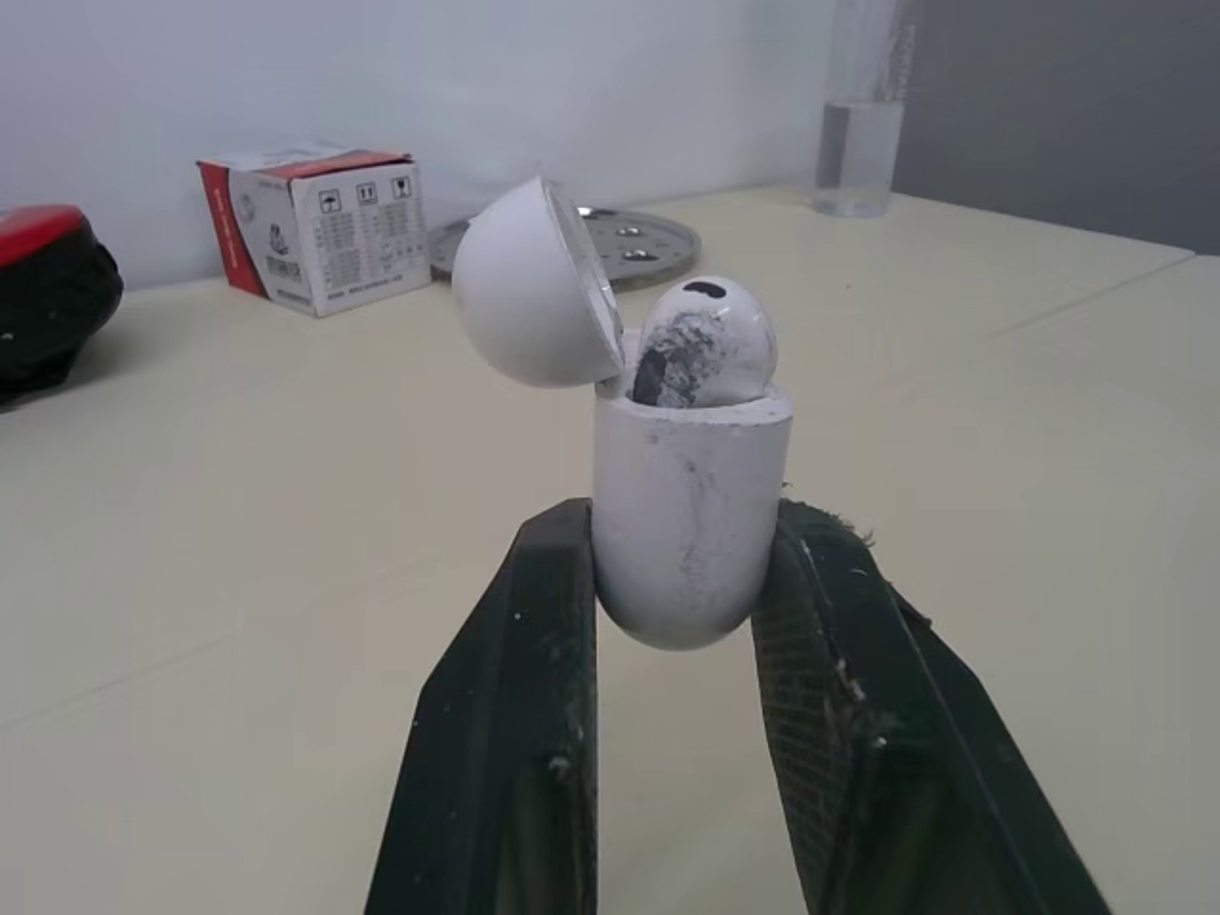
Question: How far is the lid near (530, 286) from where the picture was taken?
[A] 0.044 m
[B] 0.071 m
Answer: B

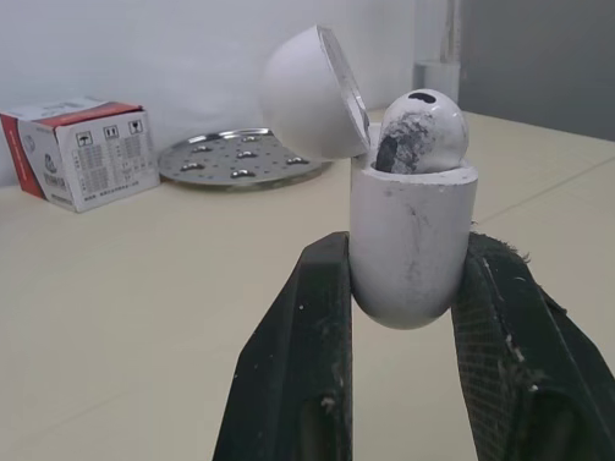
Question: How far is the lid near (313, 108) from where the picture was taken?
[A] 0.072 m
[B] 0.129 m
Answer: A

